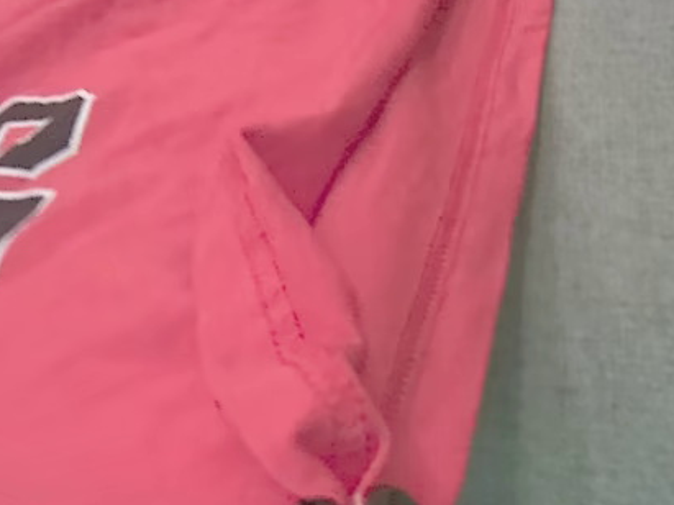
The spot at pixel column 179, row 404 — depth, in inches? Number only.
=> 7.0
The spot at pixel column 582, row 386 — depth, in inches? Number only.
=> 7.1
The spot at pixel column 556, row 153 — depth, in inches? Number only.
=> 8.9
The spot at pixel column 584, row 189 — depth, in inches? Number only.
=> 8.5
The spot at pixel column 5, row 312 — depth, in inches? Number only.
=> 8.5
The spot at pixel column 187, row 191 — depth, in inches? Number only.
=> 8.9
